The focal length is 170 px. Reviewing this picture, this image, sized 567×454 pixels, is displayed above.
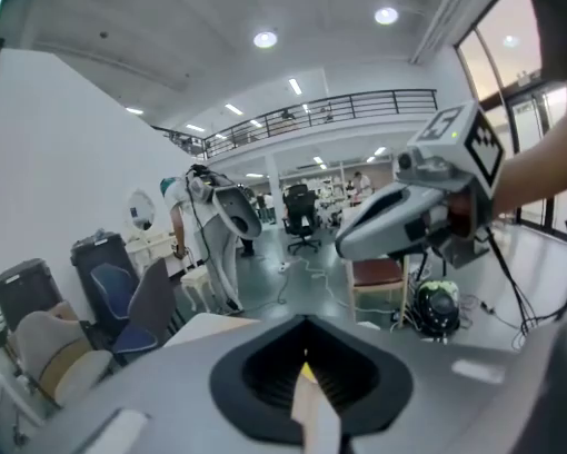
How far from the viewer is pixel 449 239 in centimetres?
10.9

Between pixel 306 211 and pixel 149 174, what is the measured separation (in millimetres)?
2752

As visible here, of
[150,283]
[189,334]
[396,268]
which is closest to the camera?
[189,334]

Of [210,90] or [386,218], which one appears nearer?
[386,218]

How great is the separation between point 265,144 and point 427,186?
5459 millimetres

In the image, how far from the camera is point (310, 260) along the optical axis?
2587 mm

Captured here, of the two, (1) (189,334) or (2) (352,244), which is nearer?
(2) (352,244)

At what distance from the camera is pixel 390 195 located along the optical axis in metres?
0.158

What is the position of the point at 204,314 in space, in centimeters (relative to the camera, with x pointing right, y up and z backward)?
(-30.4, -32.2, -55.8)

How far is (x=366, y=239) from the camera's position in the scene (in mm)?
121

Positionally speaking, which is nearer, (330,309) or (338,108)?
(330,309)

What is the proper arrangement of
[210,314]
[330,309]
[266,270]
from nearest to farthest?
[210,314]
[330,309]
[266,270]

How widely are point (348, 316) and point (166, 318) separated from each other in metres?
1.359

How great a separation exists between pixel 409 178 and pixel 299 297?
1.769m

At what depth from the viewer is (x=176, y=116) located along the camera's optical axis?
5.965 metres

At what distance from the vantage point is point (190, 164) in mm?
3400

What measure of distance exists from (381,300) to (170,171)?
3.853m

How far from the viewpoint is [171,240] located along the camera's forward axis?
2381 mm

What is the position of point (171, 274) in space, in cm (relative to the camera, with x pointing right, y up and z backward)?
(-198.7, -81.1, -264.0)

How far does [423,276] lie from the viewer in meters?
1.395

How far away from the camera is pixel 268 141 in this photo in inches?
191.24

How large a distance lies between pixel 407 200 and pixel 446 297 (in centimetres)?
134.4

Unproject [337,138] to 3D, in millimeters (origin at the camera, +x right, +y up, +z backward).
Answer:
(1513, 2586, -4376)
